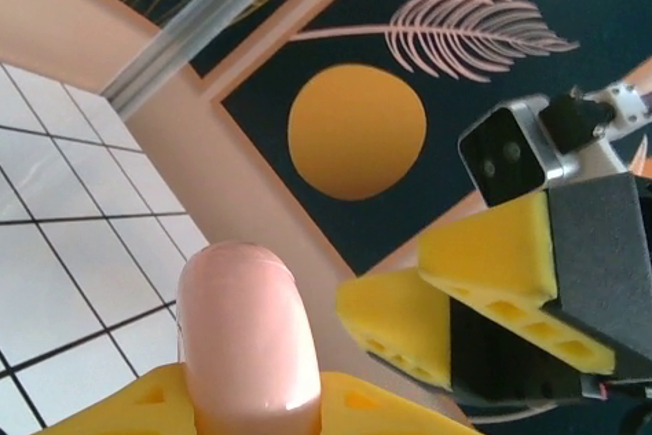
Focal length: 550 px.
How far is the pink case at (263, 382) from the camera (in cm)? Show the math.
Physical span ≈ 1.9 cm
Edges: (188, 391), (320, 376)
Span in pixels = √((320 − 188)² + (391 − 376)²) = 133 px
Depth = focal length × physical span / span in pixels = 550 × 1.9 / 133 = 7.9 cm
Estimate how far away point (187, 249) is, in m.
0.613
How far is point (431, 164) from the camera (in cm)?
68.6
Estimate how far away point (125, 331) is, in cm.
41.3
